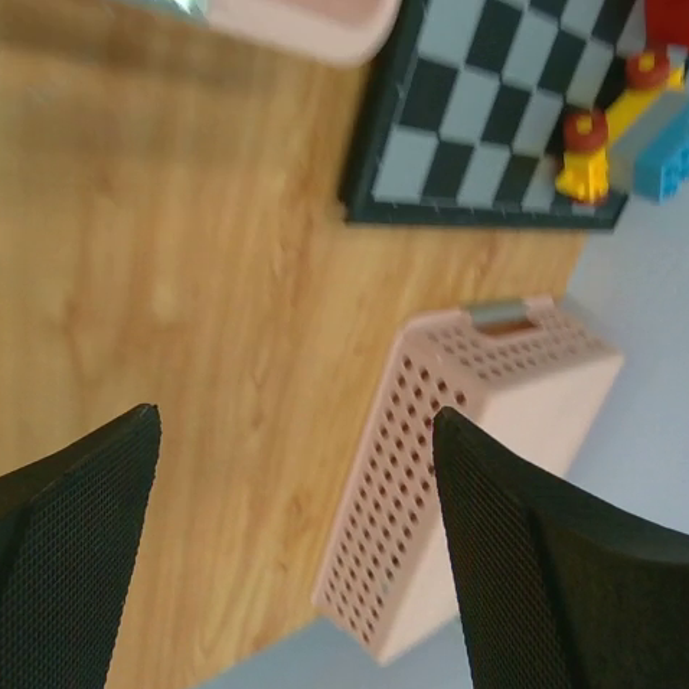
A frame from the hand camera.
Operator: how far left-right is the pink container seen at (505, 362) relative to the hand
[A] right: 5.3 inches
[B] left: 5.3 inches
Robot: [A]
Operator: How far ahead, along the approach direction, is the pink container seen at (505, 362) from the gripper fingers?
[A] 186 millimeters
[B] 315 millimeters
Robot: [A]
